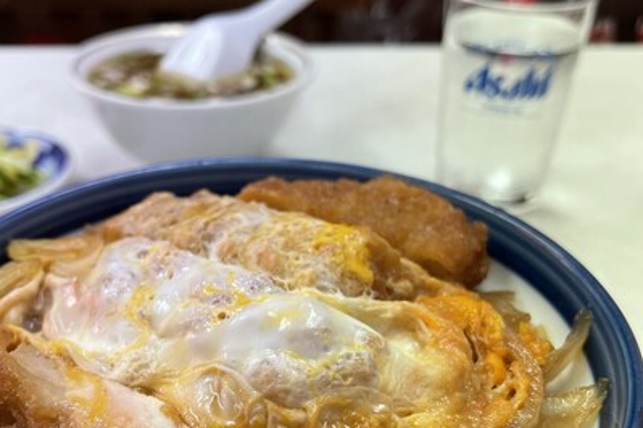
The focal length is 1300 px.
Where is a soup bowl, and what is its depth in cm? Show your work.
Location: (190, 115)
Endpoints: (81, 95), (290, 108)
Span in the image = sqrt((290 - 81)^2 + (108 - 95)^2) = 209 px
Physical span ≈ 10.6 cm
Distance = focal length * physical span / span in the image = 1300 * 10.6 / 209 = 65.9 cm
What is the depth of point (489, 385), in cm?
46.3
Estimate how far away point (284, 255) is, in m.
0.48
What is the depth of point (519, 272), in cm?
49.7
